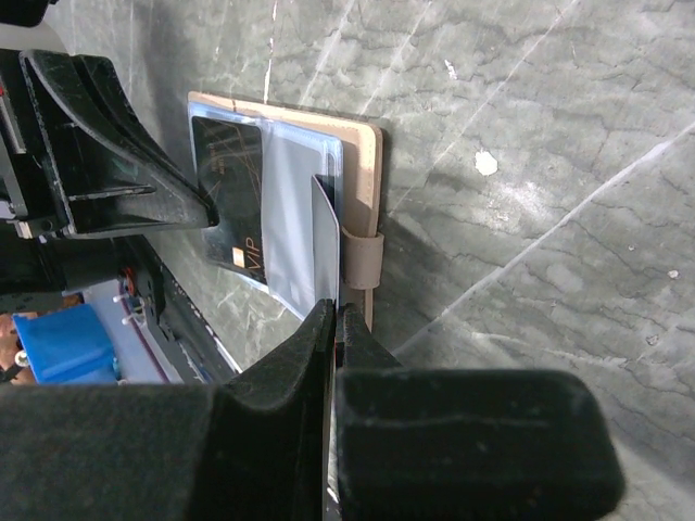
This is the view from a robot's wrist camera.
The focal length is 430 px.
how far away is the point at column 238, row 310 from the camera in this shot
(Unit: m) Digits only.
0.293

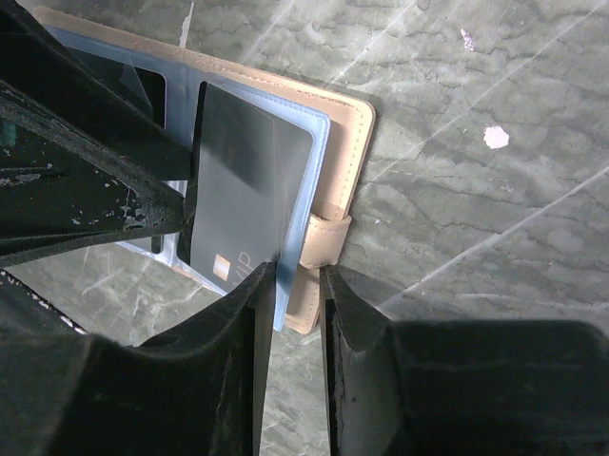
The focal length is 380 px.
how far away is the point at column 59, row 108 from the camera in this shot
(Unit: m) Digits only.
0.136

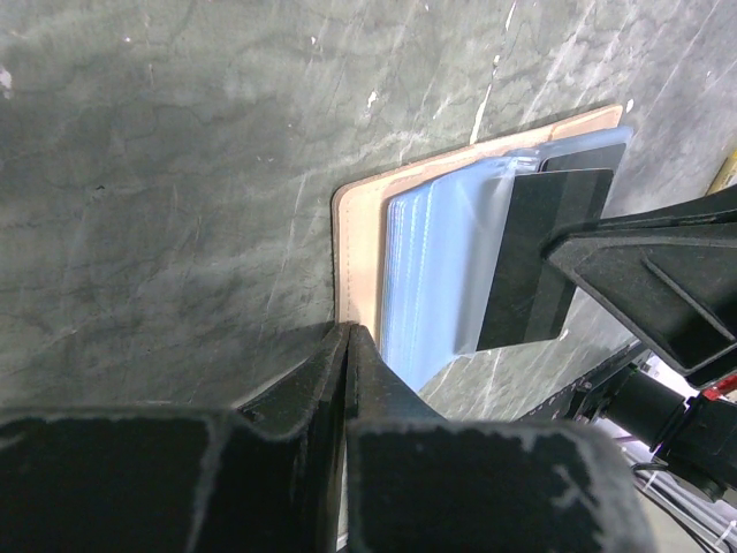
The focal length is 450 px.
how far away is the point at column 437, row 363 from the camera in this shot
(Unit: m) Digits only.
0.195

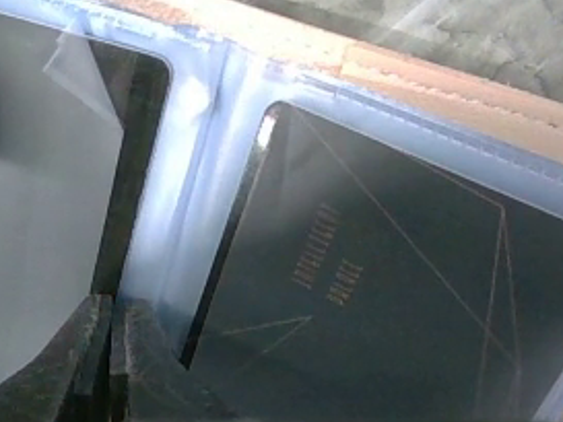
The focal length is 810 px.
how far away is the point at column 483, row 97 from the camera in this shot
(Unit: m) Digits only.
0.122

